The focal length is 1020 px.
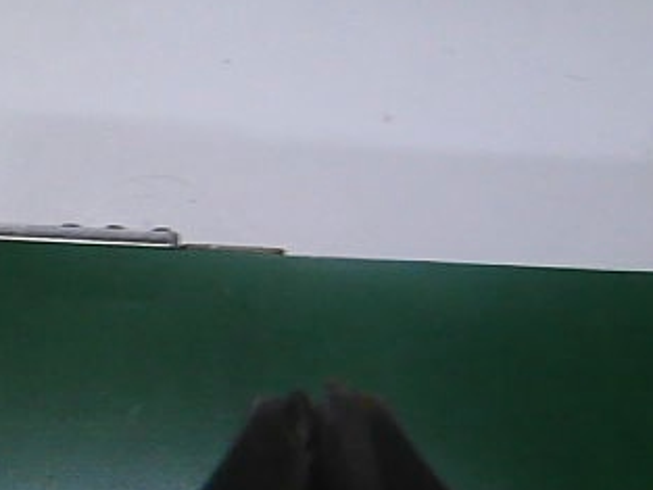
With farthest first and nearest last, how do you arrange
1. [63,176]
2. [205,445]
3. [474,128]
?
[474,128] > [63,176] > [205,445]

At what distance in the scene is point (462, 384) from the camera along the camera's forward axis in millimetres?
311

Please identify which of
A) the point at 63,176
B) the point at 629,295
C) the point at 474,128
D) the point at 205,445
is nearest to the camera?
the point at 205,445

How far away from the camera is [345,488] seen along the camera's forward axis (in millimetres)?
96

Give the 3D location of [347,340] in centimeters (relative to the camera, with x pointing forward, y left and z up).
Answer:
(31.2, -0.6, -2.9)

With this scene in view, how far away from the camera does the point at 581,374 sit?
0.315 m

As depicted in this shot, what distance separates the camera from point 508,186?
40.9 centimetres

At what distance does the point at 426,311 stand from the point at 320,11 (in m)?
0.167

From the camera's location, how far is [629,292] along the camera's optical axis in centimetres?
32.5

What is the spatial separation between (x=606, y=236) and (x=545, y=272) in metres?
0.091

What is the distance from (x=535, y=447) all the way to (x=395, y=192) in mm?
131

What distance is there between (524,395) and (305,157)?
0.141 metres

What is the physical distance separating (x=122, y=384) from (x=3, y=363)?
0.035 meters

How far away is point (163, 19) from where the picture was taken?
42.0cm

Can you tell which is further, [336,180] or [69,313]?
[336,180]

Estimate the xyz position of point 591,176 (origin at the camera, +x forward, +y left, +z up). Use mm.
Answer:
(414, -107, 28)

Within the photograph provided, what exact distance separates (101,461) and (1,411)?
0.106ft

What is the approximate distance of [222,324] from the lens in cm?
30.9

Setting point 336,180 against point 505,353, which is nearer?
point 505,353

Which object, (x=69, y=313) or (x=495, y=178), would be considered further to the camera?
(x=495, y=178)

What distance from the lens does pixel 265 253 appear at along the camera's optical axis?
1.045 feet

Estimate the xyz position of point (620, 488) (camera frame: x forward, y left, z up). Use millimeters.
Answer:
(304, -86, -72)

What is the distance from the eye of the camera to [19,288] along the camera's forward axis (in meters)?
0.305
